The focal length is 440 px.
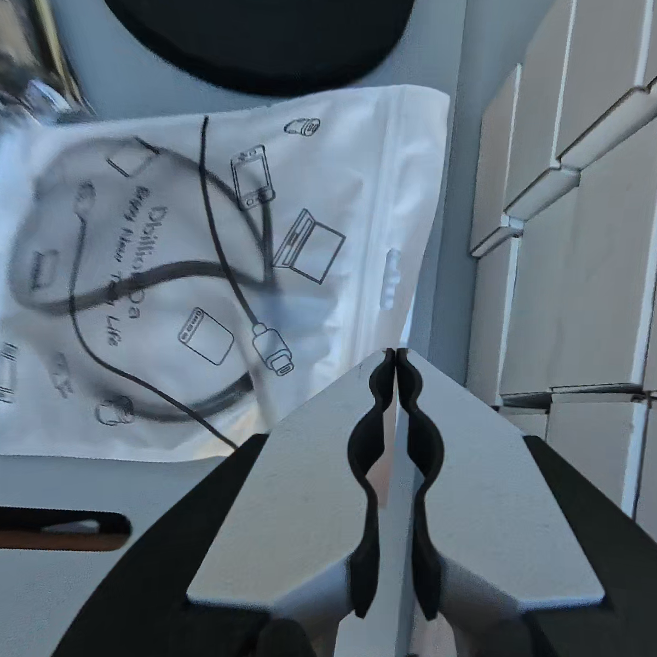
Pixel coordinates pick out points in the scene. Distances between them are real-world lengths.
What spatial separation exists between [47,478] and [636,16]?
335mm

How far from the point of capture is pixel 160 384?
8.78 inches

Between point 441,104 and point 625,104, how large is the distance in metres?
0.072

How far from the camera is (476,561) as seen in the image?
61 millimetres

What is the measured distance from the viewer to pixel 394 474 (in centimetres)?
25.8

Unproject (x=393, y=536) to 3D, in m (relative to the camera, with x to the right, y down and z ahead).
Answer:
(0.040, 0.127, 0.249)

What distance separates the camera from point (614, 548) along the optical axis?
0.060m

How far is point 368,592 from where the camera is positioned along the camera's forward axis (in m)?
0.073

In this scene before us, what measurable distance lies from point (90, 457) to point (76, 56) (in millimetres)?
215

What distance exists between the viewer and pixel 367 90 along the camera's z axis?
0.642 ft

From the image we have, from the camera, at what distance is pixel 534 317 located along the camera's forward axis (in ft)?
0.730

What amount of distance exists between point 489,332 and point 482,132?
0.509 feet

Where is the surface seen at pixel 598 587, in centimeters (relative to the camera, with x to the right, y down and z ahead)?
(4.0, 3.8, 5.5)

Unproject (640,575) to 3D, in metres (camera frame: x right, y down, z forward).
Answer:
(0.047, 0.037, 0.056)

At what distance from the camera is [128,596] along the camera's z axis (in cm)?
6.4

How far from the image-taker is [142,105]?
0.930 ft

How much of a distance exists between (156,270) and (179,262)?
0.012 meters
